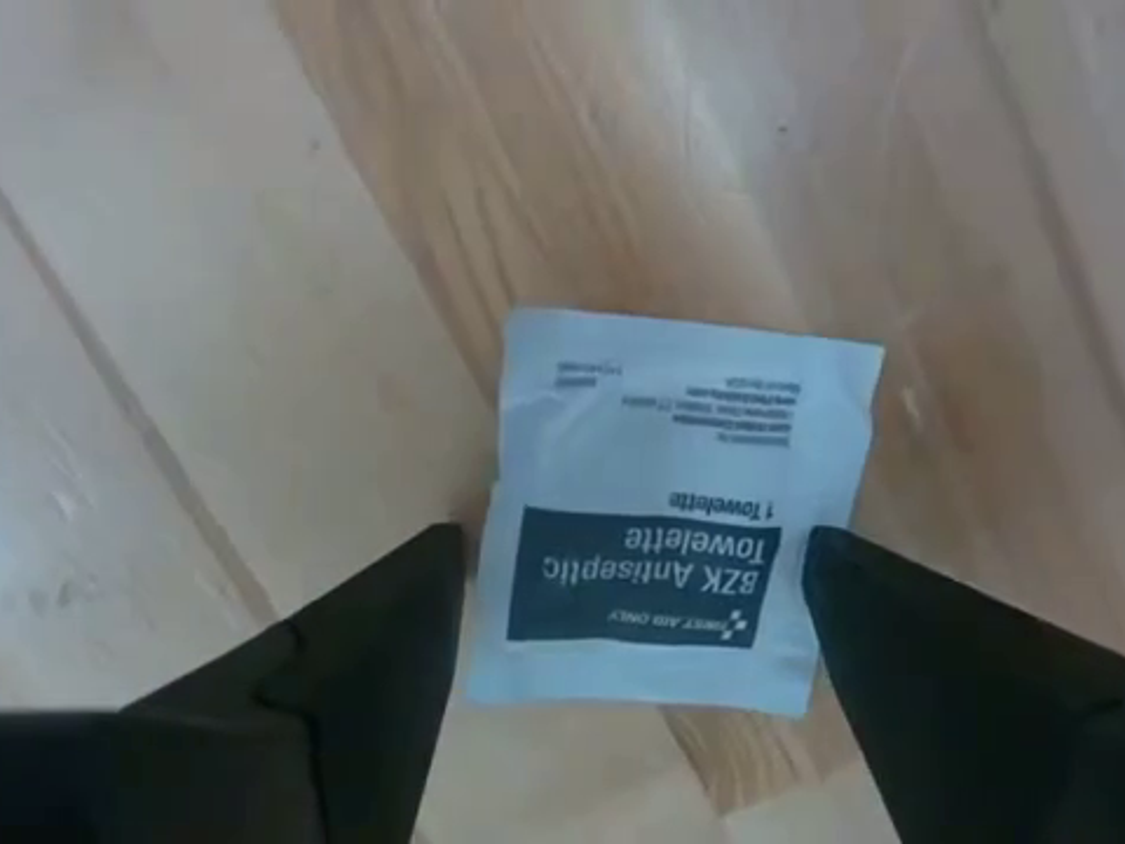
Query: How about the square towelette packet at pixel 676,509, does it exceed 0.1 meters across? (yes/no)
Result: no
